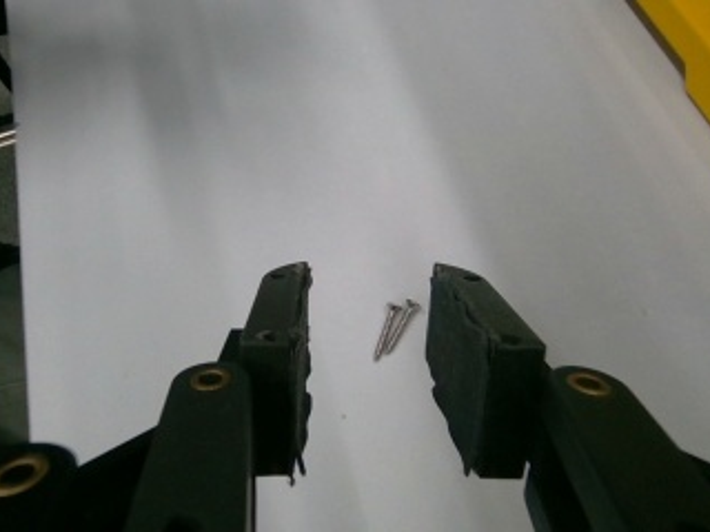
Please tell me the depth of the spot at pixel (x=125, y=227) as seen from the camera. 23.0 centimetres
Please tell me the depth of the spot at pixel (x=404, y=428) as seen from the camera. 18.6 centimetres
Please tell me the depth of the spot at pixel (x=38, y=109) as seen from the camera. 26.3 centimetres
